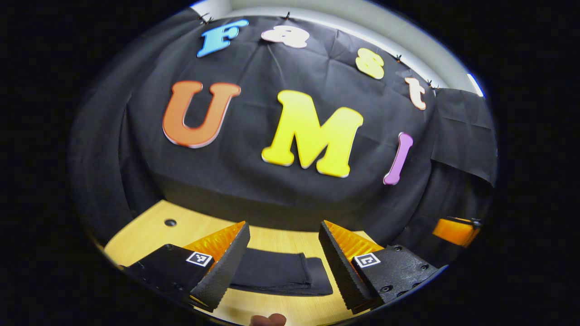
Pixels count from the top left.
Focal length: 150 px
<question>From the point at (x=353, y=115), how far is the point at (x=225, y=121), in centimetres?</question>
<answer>48.5</answer>
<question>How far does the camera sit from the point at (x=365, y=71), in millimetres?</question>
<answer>474</answer>
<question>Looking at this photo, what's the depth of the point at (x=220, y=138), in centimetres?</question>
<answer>46.8</answer>
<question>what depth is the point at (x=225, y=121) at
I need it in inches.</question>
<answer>18.1</answer>
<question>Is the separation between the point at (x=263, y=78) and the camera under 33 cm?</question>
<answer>No</answer>
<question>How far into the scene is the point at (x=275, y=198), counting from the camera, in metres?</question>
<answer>0.536</answer>
